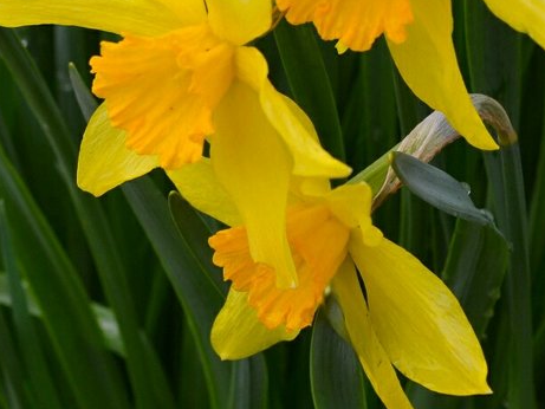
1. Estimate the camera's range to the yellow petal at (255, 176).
The depth is 343 mm.
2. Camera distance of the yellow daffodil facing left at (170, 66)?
I'd say 349 mm.
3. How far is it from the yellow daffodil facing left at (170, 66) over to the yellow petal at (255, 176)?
Around 27 mm, point to point.
